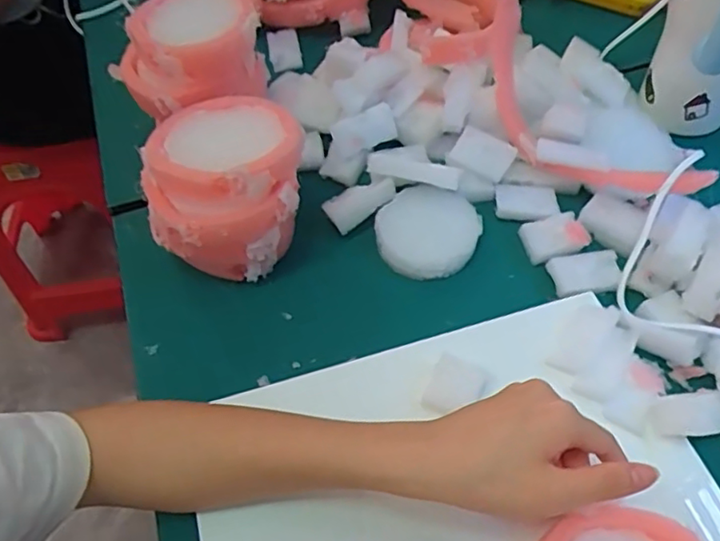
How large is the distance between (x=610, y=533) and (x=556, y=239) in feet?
0.700

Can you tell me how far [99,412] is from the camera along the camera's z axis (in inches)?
14.15

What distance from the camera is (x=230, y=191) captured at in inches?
15.57

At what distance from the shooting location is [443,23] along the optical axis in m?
0.586

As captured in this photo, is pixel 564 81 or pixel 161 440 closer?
pixel 161 440

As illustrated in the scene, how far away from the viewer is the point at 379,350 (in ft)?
1.384

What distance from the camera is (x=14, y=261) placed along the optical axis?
1143mm

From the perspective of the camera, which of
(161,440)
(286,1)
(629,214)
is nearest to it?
(161,440)

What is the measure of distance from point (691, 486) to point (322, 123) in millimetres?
383

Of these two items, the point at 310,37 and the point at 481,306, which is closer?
the point at 481,306

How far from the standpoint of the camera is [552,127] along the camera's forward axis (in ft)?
1.596

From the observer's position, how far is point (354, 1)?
616 millimetres

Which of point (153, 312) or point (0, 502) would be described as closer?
point (0, 502)

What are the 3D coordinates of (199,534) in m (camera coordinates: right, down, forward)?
(-0.094, 0.155, 0.356)

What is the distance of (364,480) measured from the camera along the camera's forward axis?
30.8 cm

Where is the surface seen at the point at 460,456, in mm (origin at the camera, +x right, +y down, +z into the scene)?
(49, 91, 298)

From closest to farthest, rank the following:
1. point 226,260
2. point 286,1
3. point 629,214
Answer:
point 226,260 → point 629,214 → point 286,1

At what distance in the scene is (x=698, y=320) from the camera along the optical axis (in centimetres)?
40.7

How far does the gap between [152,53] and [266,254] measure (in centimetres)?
17.0

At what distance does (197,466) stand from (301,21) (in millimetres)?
478

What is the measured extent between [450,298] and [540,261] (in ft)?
0.255

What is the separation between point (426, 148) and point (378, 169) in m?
0.061

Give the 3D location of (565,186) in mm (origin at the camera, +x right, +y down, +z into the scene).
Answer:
(168, -69, 499)
